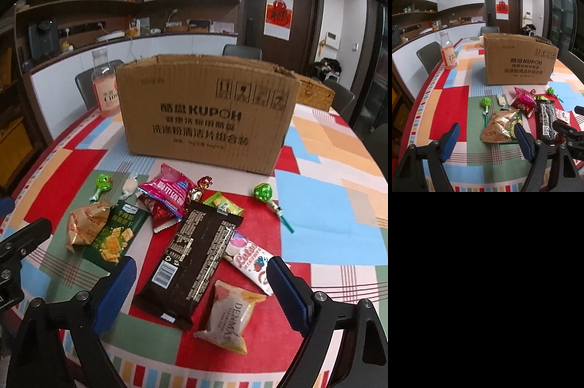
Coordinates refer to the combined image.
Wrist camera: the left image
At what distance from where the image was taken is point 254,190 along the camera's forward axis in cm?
24.6

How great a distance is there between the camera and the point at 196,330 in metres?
0.135

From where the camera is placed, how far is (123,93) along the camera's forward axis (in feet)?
0.686

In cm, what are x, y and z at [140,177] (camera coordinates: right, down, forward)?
(-7.9, -2.4, 26.4)

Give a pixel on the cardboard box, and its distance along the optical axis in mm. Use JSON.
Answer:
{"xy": [207, 111], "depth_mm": 207}

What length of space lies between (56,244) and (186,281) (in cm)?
18.4

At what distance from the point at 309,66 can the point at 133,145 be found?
247.7cm

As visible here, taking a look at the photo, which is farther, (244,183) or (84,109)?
(84,109)

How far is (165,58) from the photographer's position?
27.6cm

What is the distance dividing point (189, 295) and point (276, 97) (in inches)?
8.66

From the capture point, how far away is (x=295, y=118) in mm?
423

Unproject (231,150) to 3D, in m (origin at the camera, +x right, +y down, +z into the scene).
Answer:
(0.051, -0.059, 0.243)

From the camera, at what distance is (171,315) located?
0.139m

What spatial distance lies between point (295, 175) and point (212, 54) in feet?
6.348

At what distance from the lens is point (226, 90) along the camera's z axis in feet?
0.594

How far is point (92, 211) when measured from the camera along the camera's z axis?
169 millimetres

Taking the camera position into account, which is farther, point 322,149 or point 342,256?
point 322,149

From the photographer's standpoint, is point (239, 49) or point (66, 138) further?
point (239, 49)
